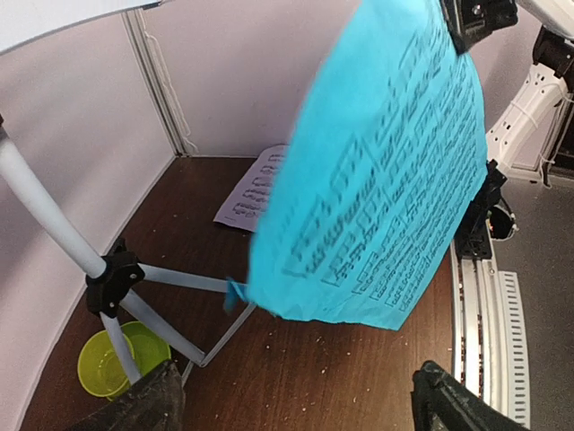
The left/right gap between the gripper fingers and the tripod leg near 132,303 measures 15.2 cm to the left.
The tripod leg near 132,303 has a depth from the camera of 24.3 cm.
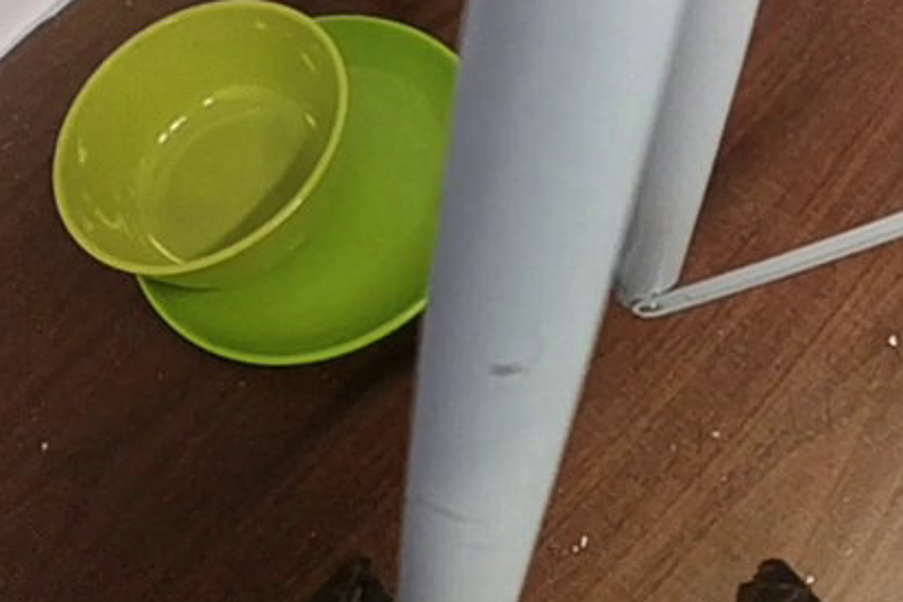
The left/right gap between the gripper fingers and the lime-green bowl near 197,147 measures 14.8 cm to the left.
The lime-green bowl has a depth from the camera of 27.0 cm.
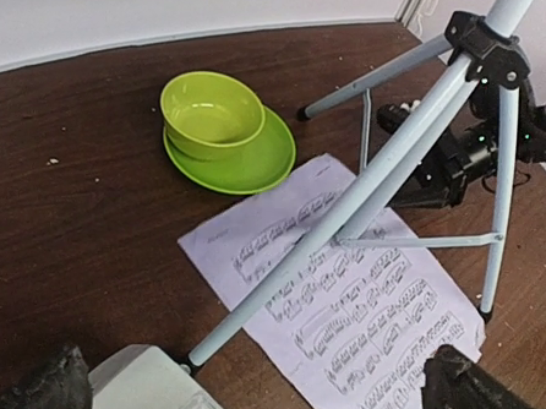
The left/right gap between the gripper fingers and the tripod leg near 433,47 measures 12.6 cm to the right.
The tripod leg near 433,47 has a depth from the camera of 26.9 cm.
